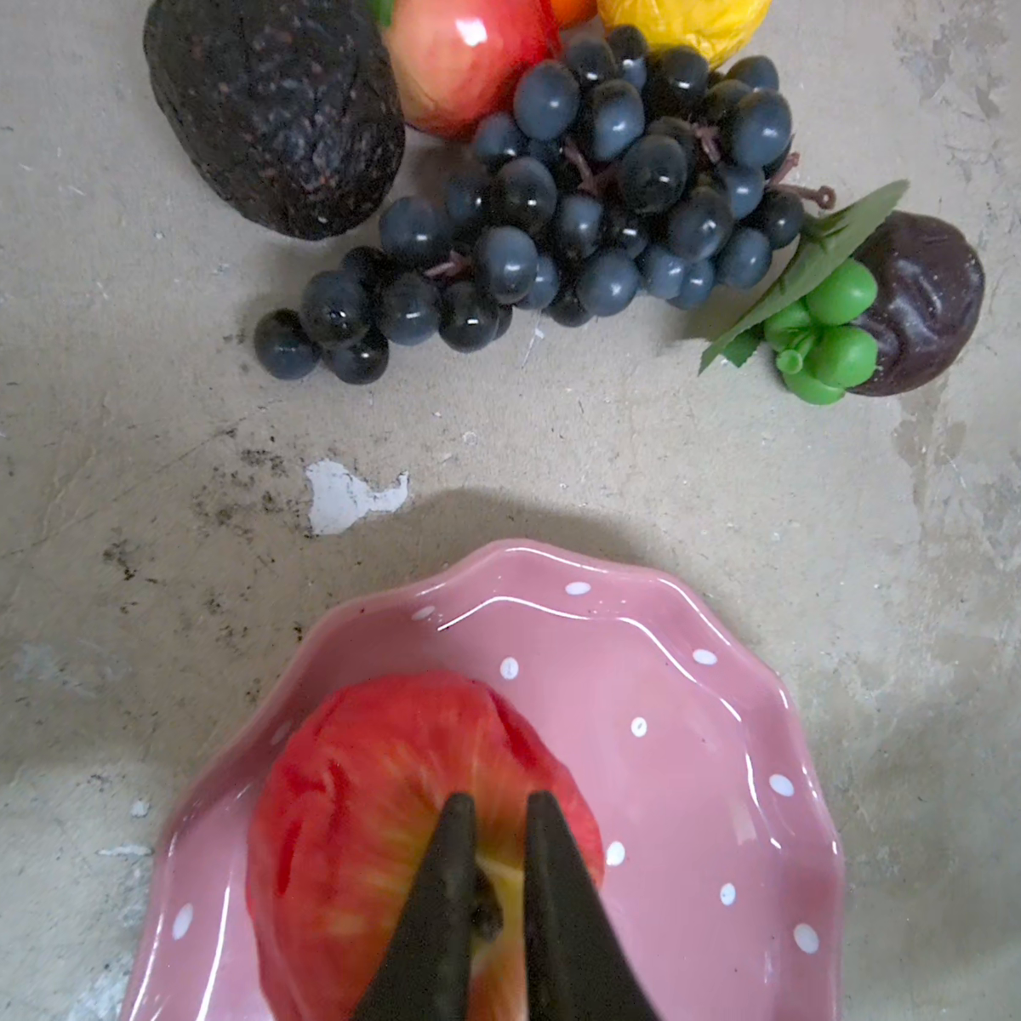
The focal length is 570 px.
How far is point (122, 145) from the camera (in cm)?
16.5
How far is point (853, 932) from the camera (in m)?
0.207
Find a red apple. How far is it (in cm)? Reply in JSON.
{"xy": [403, 742], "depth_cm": 10.1}
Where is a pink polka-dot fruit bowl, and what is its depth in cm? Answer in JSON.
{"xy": [664, 714], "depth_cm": 18.3}
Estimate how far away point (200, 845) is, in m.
0.128
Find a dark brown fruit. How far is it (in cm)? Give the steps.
Position in the image: (273, 79)
Edges: (169, 119), (402, 119)
Span in pixels = 402 − 169 = 233 px
Physical span ≈ 5.5 cm
Depth = focal length × physical span / span in pixels = 570 × 5.5 / 233 = 13.5 cm
